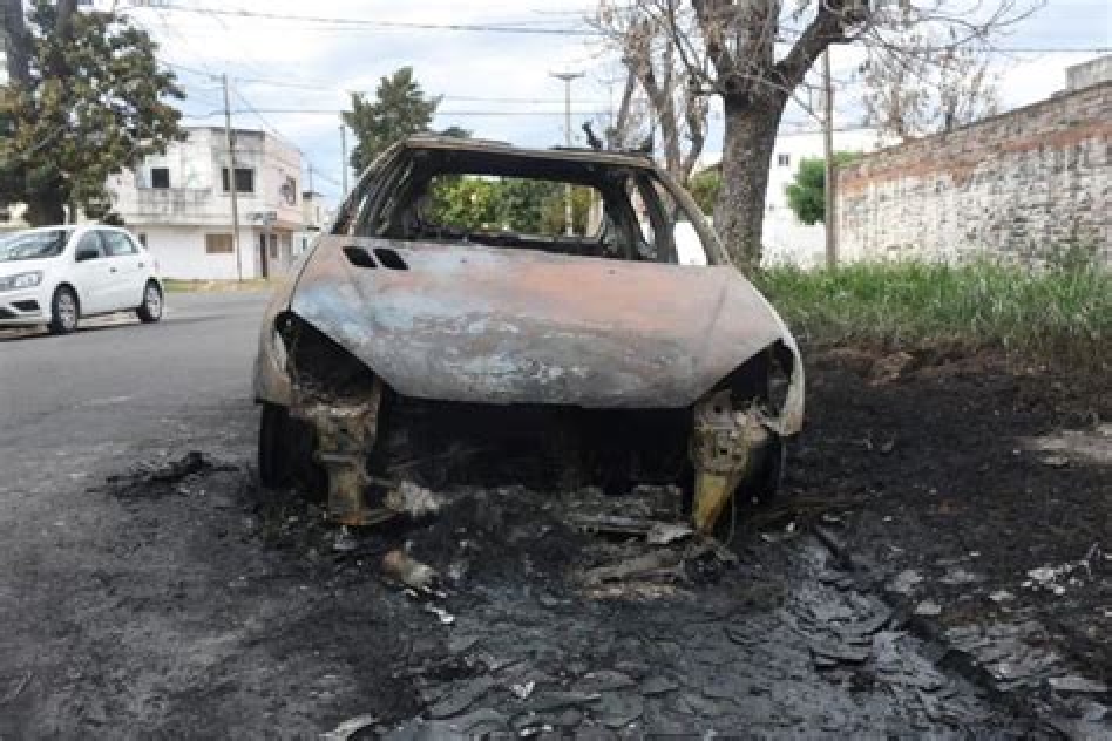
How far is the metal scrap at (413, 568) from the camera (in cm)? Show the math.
Endpoints: (383, 556), (435, 586)
Physical span ~ 19.9 cm
Span in pixels = sqrt((435 - 383)**2 + (586 - 556)**2) = 60 px
Focal length ~ 1120 px
Distance = focal length * physical span / span in pixels = 1120 * 19.9 / 60 = 371.5 cm
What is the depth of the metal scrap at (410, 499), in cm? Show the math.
Endpoints: (387, 487), (440, 510)
Physical span ~ 20.3 cm
Span in pixels = sqrt((440 - 387)**2 + (510 - 487)**2) = 58 px
Distance = focal length * physical span / span in pixels = 1120 * 20.3 / 58 = 392.0 cm
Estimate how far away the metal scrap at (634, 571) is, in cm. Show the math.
Endpoints: (587, 576), (684, 560)
Physical span ~ 33.2 cm
Span in pixels = sqrt((684 - 587)**2 + (576 - 560)**2) = 98 px
Distance = focal length * physical span / span in pixels = 1120 * 33.2 / 98 = 379.4 cm
